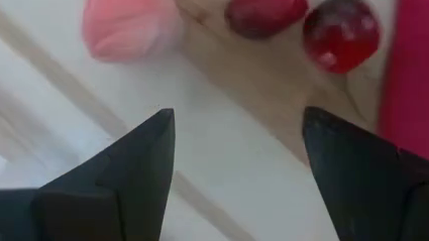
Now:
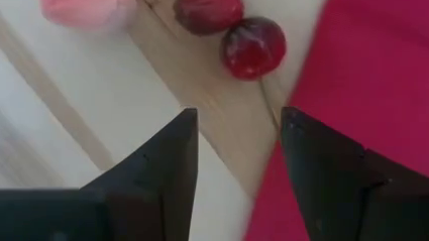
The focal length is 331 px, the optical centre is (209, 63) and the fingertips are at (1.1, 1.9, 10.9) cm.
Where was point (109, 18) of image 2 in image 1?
[155, 44]
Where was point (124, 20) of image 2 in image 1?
[173, 42]
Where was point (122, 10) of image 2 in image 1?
[168, 33]
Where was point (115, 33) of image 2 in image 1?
[166, 57]
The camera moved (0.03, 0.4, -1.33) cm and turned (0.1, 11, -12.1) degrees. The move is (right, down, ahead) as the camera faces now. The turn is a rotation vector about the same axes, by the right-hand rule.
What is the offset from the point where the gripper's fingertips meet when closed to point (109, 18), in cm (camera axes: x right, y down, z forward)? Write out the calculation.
In image 1: (155, 44)
Lens distortion: small
Without the rotation = (155, 44) rotated by (-0.1, -11, 12.1) degrees = (93, 25)
Disparity in x = 93 − 109 = -16 px
Pixels from centre = 93 − 209 = -116 px
Depth = (focal length × move right − pixels from centre × move ahead) / disparity = (331 × 0.03 − (-116) × (-1.33)) / (-16) = (9.93 − 154.28) / (-16) = -144.35 / (-16) = 9.0 cm
Right of the camera = (x − centre x) × depth / focal length = (109 − 209) × 9.0 / 331 = -2.7 cm
Down from the camera = (y − centre y) × depth / focal length = (18 − 63) × 9.0 / 331 = -1.2 cm
From the fingertips = (right, down, depth) − fingertips = (-2.7, -1.2, 9.0) − (1.1, 1.9, 10.9) = (-3.8, -3.1, -1.9) cm
Between the fingers? no
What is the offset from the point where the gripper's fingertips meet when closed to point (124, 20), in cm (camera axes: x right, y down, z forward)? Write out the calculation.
In image 1: (173, 42)
Lens distortion: small
Without the rotation = (173, 42) rotated by (-0.1, -11, 12.1) degrees = (112, 28)
Disparity in x = 112 − 124 = -12 px
Pixels from centre = 112 − 209 = -97 px
Depth = (focal length × move right − pixels from centre × move ahead) / disparity = (331 × 0.03 − (-97) × (-1.33)) / (-12) = (9.93 − 129.01) / (-12) = -119.08 / (-12) = 9.9 cm
Right of the camera = (x − centre x) × depth / focal length = (124 − 209) × 9.9 / 331 = -2.5 cm
Down from the camera = (y − centre y) × depth / focal length = (20 − 63) × 9.9 / 331 = -1.3 cm
From the fingertips = (right, down, depth) − fingertips = (-2.5, -1.3, 9.9) − (1.1, 1.9, 10.9) = (-3.6, -3.2, -1.0) cm
Between the fingers? no
